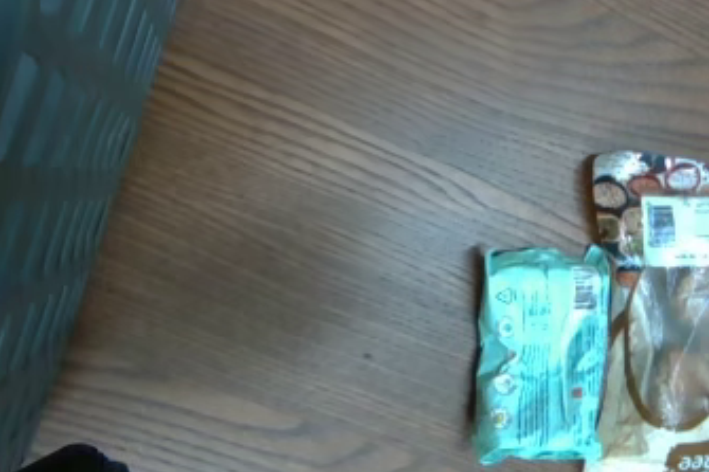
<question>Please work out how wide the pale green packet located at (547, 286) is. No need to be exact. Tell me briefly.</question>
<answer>Roughly 0.07 m.</answer>
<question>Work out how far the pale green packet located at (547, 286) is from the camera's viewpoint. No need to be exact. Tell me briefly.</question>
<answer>Depth: 0.38 m.</answer>
